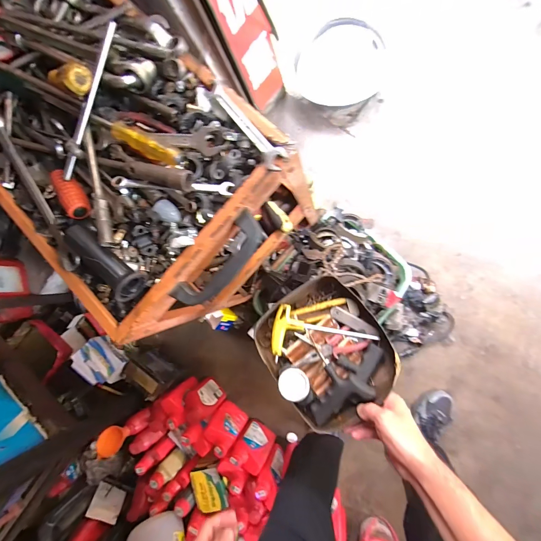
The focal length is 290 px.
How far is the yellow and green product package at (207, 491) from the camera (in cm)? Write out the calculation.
Edges: (204, 469), (215, 512)
True size across the view ≈ 14.8 cm
Apparent size = √((215 - 204)² + (512 - 469)²) = 44 px
Distance = focal length × true size / apparent size = 290 × 14.8 / 44 = 97.5 cm
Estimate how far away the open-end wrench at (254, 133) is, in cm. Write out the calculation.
Edges: (215, 86), (286, 158)
True size across the view ≈ 12.5 cm
Apparent size = √((286 - 215)² + (158 - 86)²) = 101 px
Distance = focal length × true size / apparent size = 290 × 12.5 / 101 = 35.9 cm
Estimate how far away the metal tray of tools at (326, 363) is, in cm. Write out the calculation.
Edges: (300, 285), (379, 405)
True size across the view ≈ 24.0 cm
Apparent size = √((379 - 300)² + (405 - 285)²) = 144 px
Distance = focal length × true size / apparent size = 290 × 24.0 / 144 = 48.3 cm
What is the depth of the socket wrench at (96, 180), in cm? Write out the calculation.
Edges: (87, 127), (107, 245)
True size across the view ≈ 15.3 cm
Apparent size = √((107 - 87)² + (245 - 127)²) = 120 px
Distance = focal length × true size / apparent size = 290 × 15.3 / 120 = 37.0 cm
